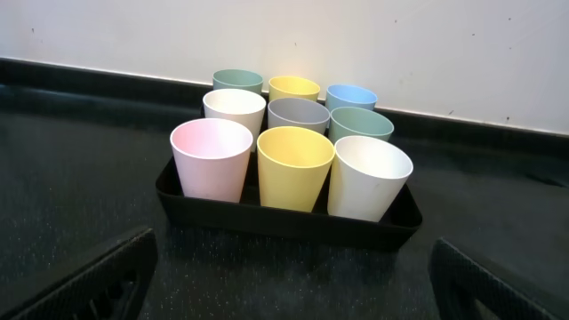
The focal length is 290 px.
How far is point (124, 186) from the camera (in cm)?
33.7
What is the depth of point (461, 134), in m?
0.521
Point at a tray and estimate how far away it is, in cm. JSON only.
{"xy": [245, 217], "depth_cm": 27.8}
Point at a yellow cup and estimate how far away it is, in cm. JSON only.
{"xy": [295, 152], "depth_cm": 31.7}
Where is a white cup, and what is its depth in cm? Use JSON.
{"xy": [372, 165], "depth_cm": 31.2}
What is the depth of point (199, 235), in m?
0.288
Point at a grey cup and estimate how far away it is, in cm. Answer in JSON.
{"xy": [293, 111], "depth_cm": 38.9}
